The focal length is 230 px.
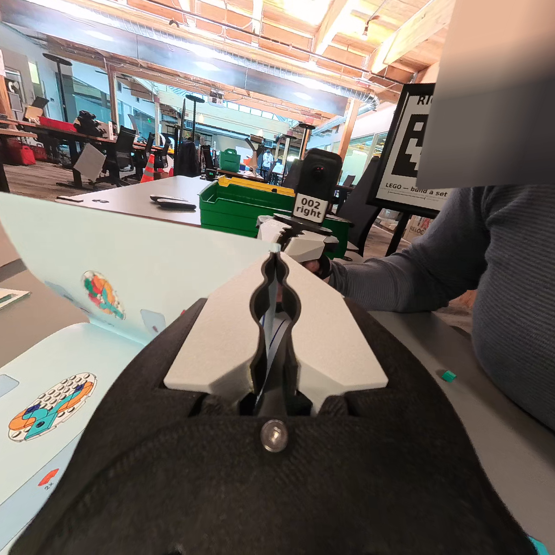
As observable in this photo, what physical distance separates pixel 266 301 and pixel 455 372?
274 mm

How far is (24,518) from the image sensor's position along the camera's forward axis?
105 millimetres

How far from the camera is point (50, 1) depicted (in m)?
3.85

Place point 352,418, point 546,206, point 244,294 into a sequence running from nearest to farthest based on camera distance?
point 352,418 < point 244,294 < point 546,206

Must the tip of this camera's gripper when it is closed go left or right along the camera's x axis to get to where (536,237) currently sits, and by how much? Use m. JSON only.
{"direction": "right", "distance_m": 0.221}

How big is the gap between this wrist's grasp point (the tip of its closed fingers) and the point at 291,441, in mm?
114

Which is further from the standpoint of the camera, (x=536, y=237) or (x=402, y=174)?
(x=402, y=174)

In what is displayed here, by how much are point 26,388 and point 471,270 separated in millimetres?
473

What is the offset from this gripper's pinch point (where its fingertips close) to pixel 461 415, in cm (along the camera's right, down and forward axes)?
(16.5, 13.9, 5.7)

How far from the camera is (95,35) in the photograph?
14.603ft

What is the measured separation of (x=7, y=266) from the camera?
0.903 feet

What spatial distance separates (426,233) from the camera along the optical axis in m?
0.35

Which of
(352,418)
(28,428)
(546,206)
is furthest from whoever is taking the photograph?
(546,206)

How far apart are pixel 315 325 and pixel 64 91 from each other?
25.101 ft

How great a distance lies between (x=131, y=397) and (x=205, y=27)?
264.06 inches

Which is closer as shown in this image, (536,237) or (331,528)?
(331,528)

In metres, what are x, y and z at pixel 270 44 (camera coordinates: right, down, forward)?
(-0.131, -4.694, 4.688)

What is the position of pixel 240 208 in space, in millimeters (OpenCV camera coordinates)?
(-65, -121, 409)

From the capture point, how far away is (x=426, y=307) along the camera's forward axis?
38.0cm

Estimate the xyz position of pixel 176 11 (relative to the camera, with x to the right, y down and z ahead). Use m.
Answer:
(-1.821, -4.785, 4.196)

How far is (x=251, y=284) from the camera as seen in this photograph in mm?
103

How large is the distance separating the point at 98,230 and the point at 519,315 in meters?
0.34

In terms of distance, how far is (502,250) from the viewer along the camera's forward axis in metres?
0.23

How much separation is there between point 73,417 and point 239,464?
0.528ft

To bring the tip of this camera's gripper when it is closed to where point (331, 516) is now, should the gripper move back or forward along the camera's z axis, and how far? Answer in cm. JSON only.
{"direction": "back", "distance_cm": 11.2}

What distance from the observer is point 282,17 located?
4.34 m

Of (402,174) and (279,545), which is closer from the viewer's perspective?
(279,545)
